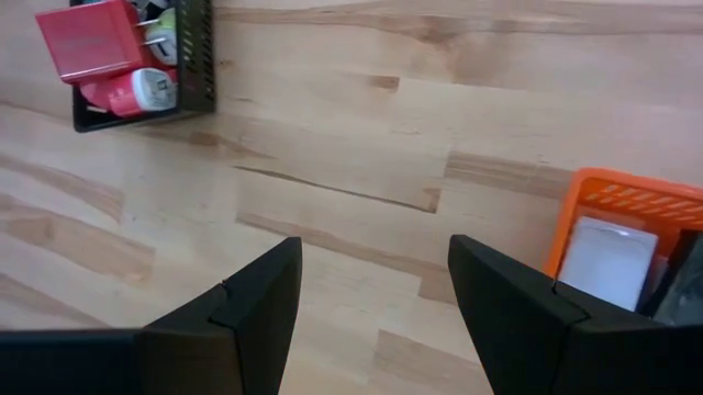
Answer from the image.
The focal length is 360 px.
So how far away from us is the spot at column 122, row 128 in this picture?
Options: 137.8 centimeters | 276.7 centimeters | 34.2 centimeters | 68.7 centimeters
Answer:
34.2 centimeters
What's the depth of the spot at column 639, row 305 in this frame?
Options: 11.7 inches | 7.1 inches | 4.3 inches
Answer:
7.1 inches
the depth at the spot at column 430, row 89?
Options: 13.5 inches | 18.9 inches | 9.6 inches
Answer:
9.6 inches
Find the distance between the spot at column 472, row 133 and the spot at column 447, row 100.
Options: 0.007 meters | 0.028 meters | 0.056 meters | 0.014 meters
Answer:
0.028 meters
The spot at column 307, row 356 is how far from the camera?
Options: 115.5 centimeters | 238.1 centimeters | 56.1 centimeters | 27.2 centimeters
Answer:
27.2 centimeters
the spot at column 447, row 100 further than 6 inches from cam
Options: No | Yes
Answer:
Yes
